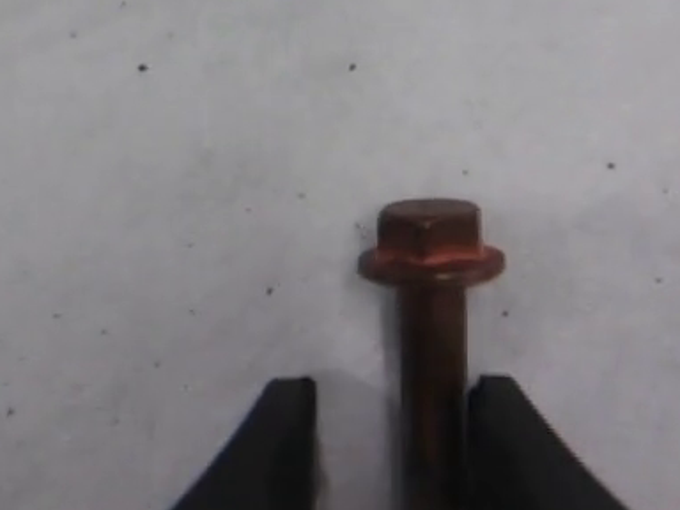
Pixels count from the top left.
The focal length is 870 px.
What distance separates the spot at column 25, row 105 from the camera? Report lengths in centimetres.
12.2 centimeters
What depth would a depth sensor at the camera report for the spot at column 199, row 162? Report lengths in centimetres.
12.3 centimeters
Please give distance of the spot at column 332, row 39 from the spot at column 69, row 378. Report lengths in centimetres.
6.1 centimeters
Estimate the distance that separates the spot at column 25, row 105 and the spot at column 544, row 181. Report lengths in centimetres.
7.3 centimeters
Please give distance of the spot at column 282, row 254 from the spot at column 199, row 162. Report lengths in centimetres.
1.8 centimeters
